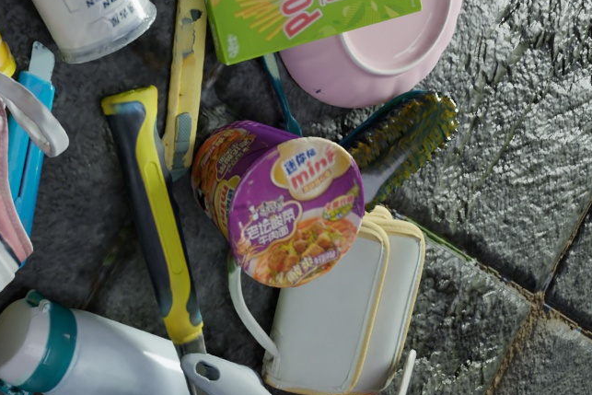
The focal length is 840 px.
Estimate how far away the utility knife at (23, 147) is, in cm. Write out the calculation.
Edges: (41, 43), (16, 207)
Real span across the line of sight ≈ 11.4 cm
Apparent span = √((41 − 16)² + (207 − 43)²) = 166 px
Distance = focal length × real span ÷ apparent span = 840 × 11.4 ÷ 166 = 57.7 cm
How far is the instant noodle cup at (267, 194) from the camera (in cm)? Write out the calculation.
Edges: (192, 188), (363, 188)
Real span across the line of sight ≈ 12.7 cm
Apparent span = 363 − 192 = 171 px
Distance = focal length × real span ÷ apparent span = 840 × 12.7 ÷ 171 = 62.4 cm
